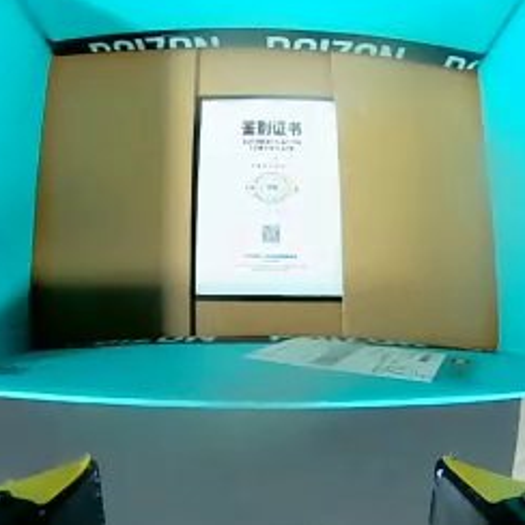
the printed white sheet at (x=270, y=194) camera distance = 35 cm
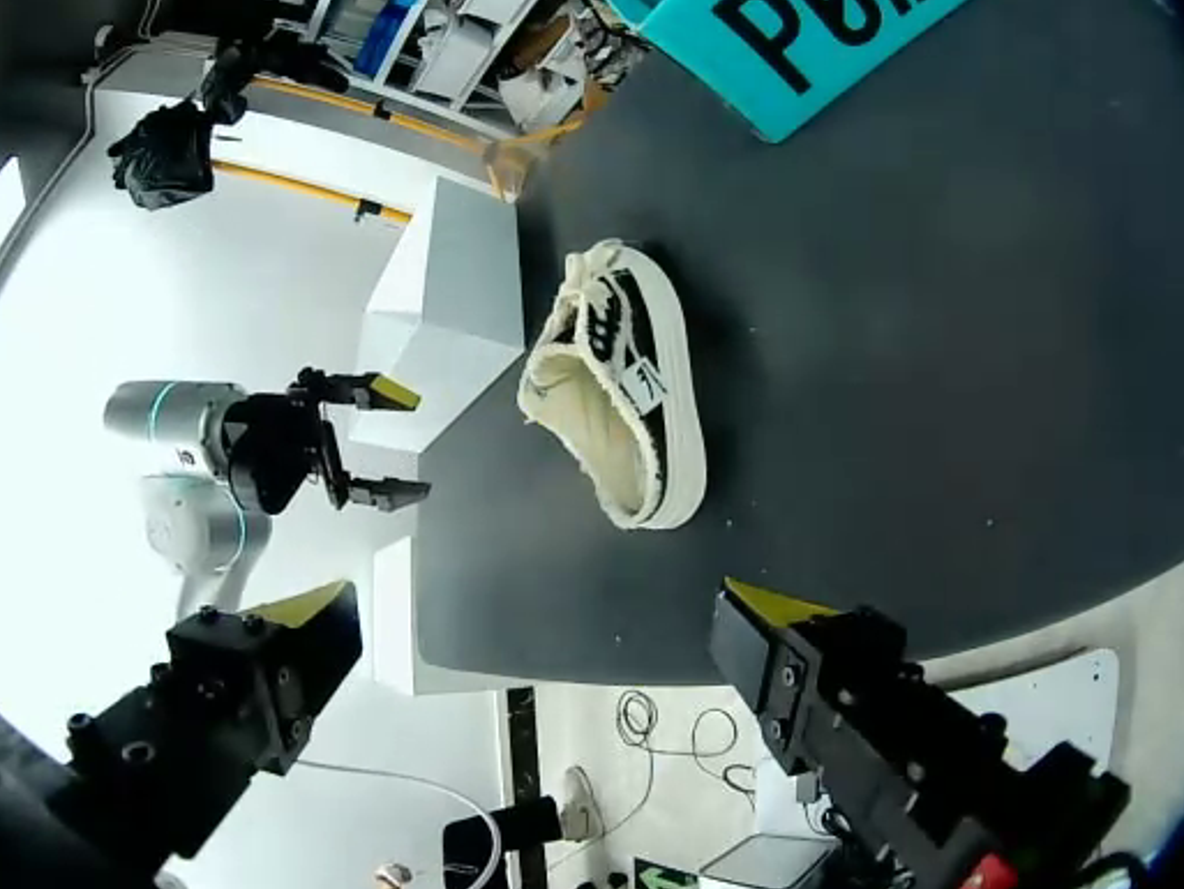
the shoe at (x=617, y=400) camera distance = 32 cm
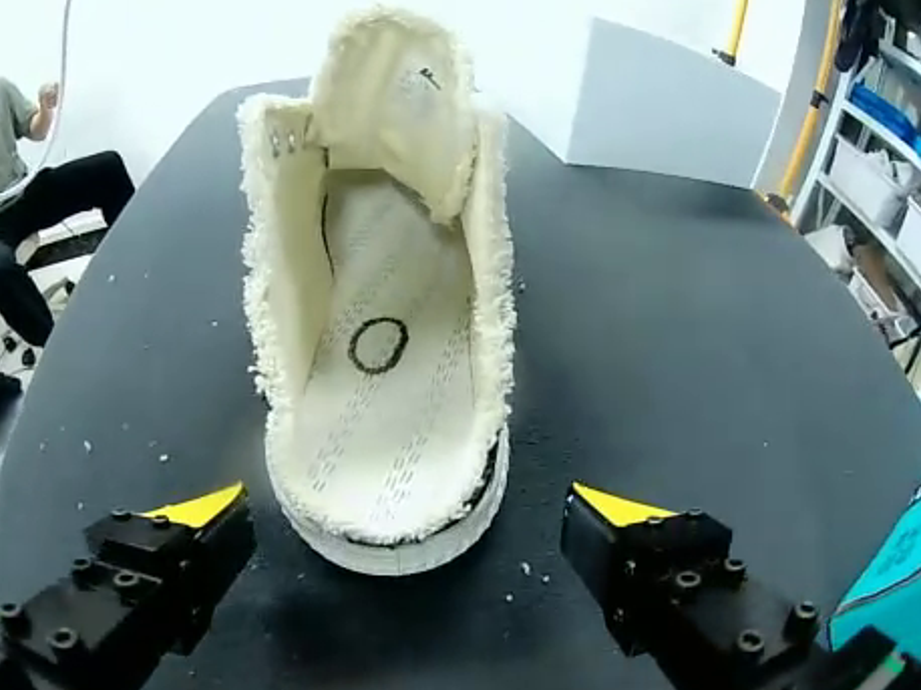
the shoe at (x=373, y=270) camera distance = 21 cm
